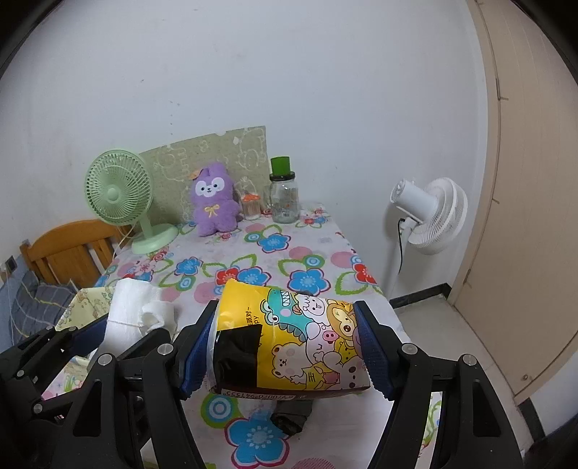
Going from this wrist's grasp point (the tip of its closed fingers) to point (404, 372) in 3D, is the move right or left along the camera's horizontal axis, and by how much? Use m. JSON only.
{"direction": "right", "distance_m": 0.041}

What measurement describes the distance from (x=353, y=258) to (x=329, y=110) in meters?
0.49

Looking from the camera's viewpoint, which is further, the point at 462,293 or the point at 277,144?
the point at 462,293

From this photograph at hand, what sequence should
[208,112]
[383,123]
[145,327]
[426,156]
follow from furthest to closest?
[426,156] > [383,123] > [208,112] > [145,327]

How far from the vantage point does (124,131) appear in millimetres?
532

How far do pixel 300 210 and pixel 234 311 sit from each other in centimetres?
64.9

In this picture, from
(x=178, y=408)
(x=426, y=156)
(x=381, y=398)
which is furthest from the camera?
(x=426, y=156)

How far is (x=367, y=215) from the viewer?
2.740 ft

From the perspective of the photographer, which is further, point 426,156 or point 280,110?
point 426,156

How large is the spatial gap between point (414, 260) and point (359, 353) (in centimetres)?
110.5

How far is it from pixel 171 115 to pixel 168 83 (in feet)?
0.38

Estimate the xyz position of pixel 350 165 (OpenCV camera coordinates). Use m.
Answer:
(0.225, -0.290, 0.725)

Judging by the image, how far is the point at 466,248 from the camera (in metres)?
0.97

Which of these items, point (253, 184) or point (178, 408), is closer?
point (178, 408)

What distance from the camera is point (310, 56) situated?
51.1 centimetres

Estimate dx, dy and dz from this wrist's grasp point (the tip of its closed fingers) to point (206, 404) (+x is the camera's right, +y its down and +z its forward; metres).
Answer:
(-0.107, 0.170, 0.096)

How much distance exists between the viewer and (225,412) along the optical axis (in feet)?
0.71

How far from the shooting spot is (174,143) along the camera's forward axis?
602 mm

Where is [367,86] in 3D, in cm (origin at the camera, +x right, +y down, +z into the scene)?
(27.4, -55.1, 57.6)

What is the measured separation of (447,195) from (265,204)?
625 mm

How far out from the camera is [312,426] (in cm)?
19.5

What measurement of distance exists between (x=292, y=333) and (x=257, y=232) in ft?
1.76

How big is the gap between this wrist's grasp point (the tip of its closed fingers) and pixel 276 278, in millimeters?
312

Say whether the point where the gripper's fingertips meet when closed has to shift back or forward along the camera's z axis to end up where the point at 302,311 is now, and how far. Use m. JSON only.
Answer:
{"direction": "back", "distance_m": 0.032}

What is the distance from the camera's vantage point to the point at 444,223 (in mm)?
565

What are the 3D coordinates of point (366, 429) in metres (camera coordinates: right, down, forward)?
(0.092, 0.211, 0.180)

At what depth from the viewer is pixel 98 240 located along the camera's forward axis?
67.1 cm
